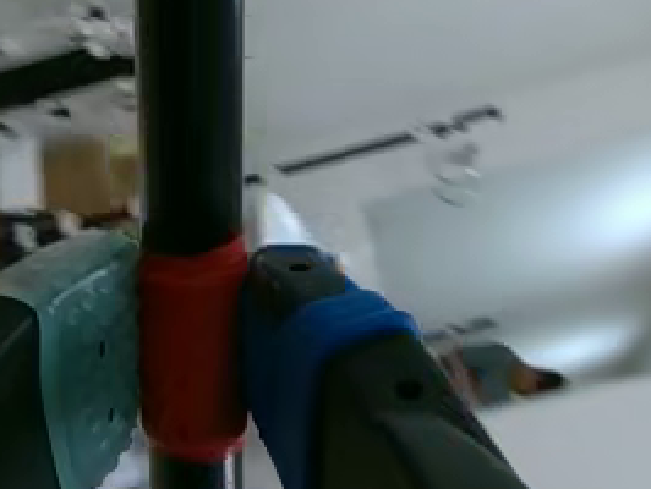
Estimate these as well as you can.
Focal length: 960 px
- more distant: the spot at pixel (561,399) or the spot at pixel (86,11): The spot at pixel (561,399).
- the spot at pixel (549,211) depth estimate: 2.6 metres.
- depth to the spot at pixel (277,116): 2.6 metres.
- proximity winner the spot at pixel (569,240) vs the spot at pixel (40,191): The spot at pixel (40,191).
